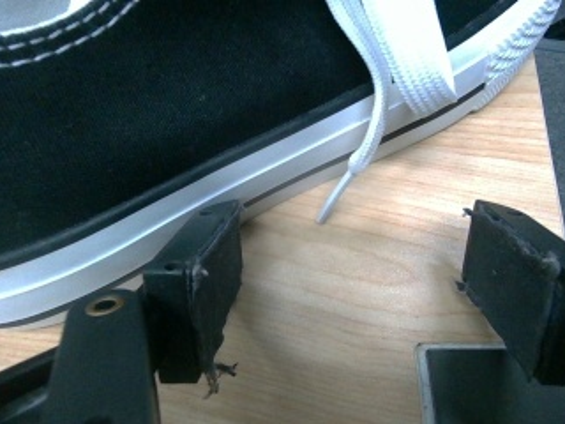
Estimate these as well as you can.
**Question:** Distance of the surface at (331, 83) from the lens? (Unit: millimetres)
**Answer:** 101 mm

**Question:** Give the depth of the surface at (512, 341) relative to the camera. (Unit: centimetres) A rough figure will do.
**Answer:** 7 cm

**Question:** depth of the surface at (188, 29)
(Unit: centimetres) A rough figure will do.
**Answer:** 8 cm

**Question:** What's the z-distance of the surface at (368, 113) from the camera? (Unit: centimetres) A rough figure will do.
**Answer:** 11 cm

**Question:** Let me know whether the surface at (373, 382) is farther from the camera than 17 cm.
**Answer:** no

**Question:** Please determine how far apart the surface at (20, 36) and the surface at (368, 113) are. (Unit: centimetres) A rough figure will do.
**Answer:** 8 cm

